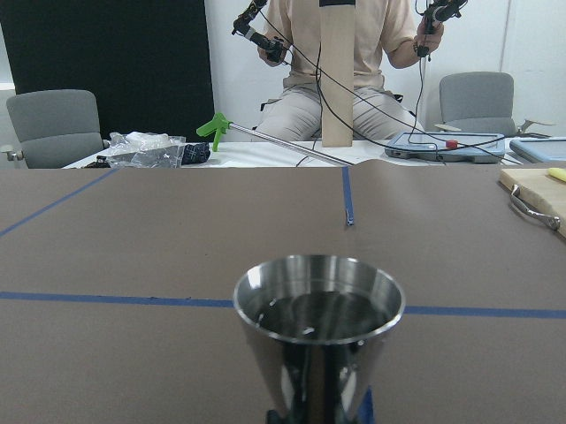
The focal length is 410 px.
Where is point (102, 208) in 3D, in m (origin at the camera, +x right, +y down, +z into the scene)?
(-0.242, -0.008, 0.549)

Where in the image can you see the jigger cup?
(318,322)

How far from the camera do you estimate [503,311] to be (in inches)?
11.96

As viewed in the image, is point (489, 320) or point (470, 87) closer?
point (489, 320)

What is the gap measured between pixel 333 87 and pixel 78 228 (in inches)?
35.69

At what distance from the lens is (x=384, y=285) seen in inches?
7.99

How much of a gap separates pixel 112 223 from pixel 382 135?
111.5cm

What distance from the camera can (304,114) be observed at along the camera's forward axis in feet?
4.945

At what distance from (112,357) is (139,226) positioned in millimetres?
228

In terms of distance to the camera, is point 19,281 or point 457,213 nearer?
point 19,281

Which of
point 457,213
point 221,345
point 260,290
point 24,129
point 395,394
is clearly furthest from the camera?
point 24,129

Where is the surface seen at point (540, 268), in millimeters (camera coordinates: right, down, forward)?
(224, 48, 356)

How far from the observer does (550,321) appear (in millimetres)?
292

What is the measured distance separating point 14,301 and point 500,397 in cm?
37.0

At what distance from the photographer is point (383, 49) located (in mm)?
1647

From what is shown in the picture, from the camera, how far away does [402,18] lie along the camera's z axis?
1.516m

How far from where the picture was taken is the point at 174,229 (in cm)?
47.2

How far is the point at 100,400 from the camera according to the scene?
9.55 inches
